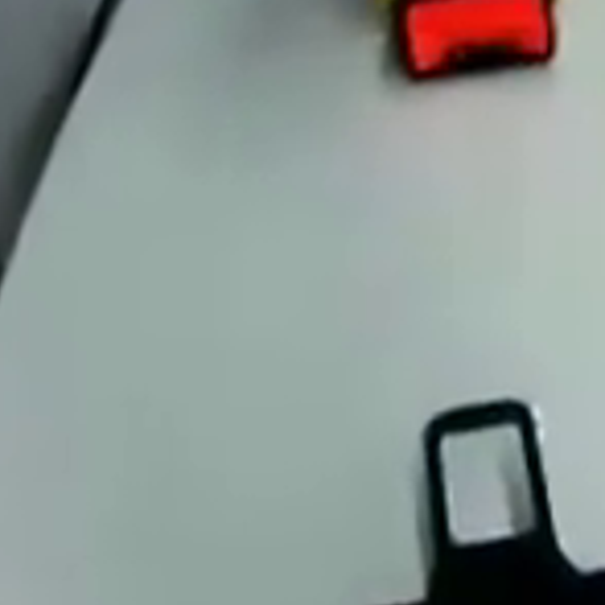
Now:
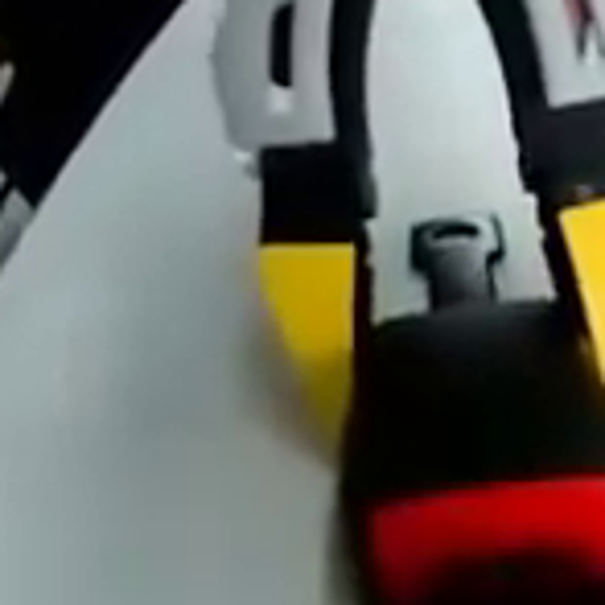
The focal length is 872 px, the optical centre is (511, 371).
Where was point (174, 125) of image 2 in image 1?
out of view
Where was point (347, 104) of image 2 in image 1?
out of view
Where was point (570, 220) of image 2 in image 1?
out of view
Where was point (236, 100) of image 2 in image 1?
out of view
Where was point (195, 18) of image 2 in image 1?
out of view
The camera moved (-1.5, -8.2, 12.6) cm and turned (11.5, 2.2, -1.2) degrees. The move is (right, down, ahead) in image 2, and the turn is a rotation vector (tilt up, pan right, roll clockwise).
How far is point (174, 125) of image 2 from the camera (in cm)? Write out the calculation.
Match in image 1: out of view, so can't triangulate
Depth by eye ≈ 39.6 cm
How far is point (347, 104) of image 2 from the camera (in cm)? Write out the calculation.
Match in image 1: out of view, so can't triangulate
Depth by eye ≈ 18.1 cm
